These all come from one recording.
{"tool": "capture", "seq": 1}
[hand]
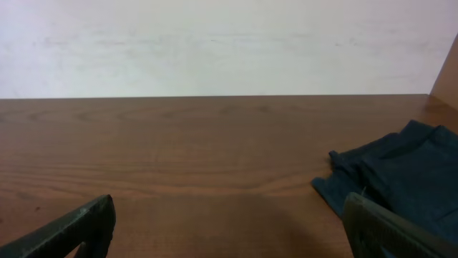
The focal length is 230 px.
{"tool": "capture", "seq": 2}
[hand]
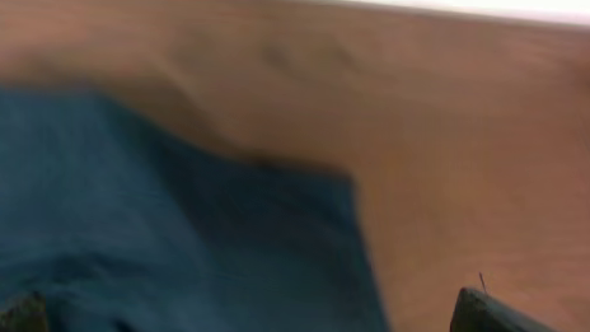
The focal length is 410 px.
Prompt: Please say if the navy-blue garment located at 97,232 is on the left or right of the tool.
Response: left

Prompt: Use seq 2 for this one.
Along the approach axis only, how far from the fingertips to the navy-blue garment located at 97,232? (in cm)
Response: ~22.0 cm

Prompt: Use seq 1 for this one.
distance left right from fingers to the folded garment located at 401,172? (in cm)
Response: 24.6 cm right

